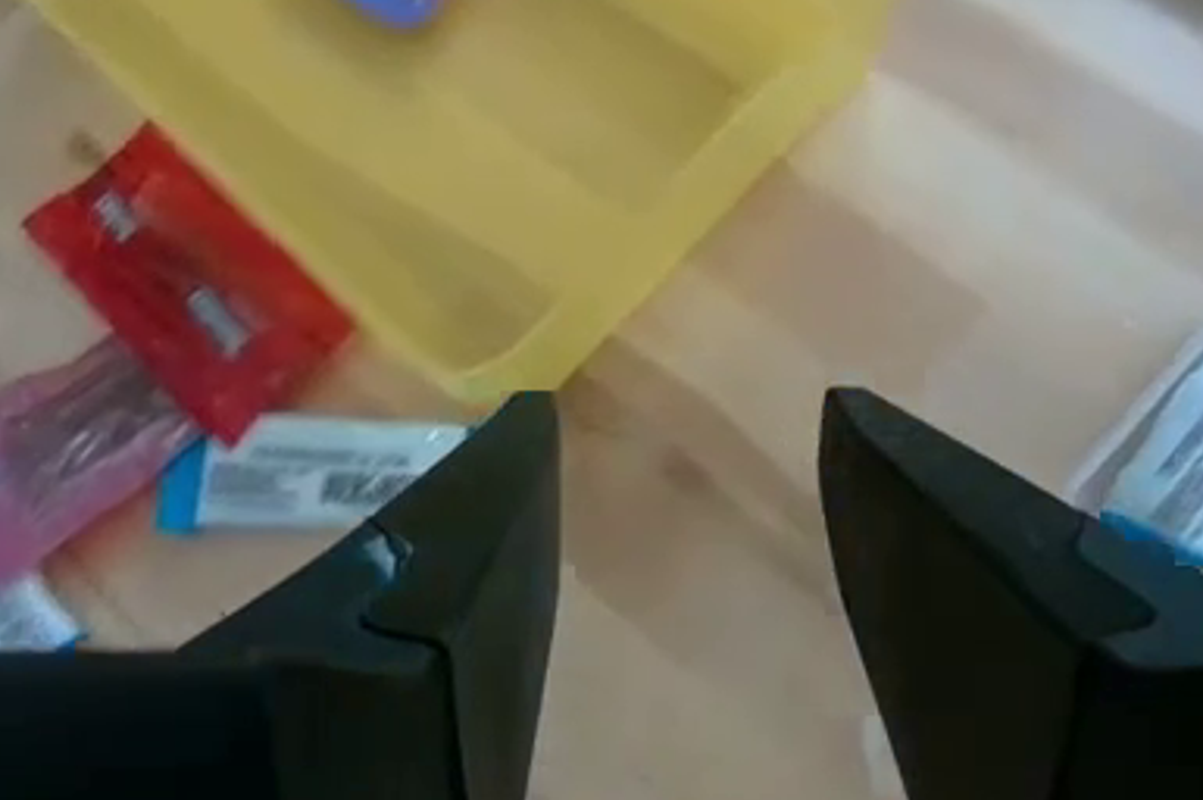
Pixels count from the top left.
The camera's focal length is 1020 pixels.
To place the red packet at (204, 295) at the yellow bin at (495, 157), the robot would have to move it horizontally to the right in the image.
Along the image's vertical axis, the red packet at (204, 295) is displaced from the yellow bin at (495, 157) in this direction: down.
